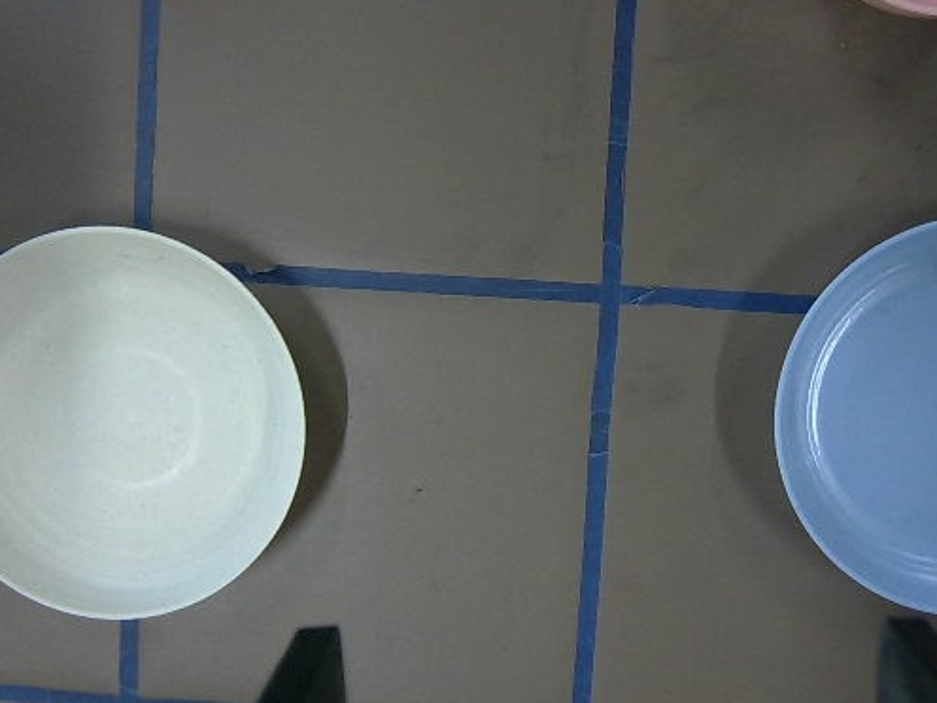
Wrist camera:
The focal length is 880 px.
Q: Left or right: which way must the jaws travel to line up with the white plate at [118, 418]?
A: left
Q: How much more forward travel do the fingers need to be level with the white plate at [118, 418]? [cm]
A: 30.2
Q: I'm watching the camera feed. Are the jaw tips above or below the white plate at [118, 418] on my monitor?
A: below
